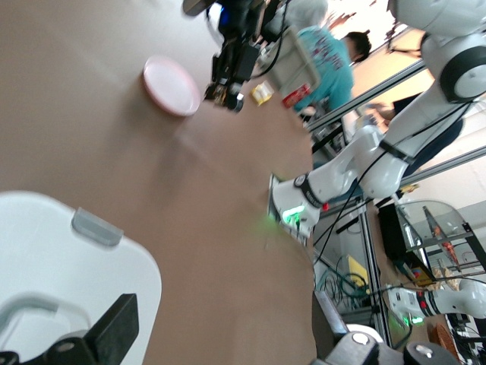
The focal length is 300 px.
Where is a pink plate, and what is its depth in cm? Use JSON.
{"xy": [171, 87], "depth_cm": 87.2}
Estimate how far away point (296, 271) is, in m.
0.970
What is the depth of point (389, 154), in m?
0.770
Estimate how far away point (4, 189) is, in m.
0.441
